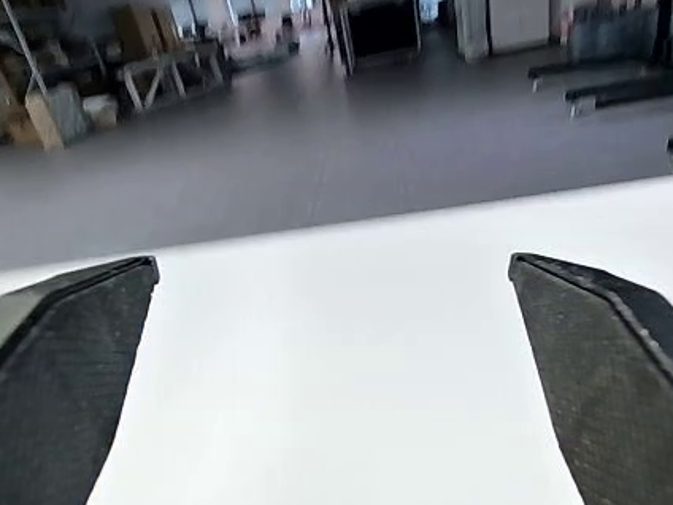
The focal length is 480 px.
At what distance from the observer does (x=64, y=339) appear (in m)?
0.069

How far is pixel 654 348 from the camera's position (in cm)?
6.2

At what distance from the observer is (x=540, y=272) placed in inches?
3.51

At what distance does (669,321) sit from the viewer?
0.214 feet

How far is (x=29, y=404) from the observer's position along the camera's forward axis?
0.204 feet

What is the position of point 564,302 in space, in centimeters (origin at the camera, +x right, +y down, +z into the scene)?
(3.7, 0.8, 8.1)

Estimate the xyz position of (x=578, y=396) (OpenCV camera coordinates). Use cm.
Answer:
(3.8, 2.2, 7.8)

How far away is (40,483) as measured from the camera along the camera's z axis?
0.211ft

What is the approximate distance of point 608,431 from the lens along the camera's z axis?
0.069m

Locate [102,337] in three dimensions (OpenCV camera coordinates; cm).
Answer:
(-3.9, 1.4, 8.0)

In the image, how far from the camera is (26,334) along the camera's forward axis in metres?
0.062

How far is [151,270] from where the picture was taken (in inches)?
3.98
